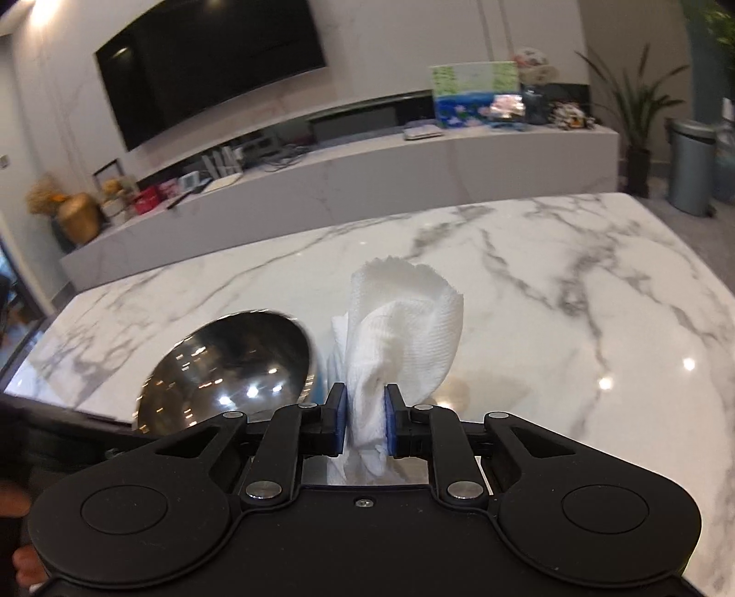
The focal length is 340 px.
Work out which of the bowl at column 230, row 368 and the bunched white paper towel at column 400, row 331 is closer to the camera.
The bunched white paper towel
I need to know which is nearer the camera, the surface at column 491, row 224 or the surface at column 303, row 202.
The surface at column 491, row 224
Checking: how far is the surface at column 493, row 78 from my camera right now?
About 115.2 cm
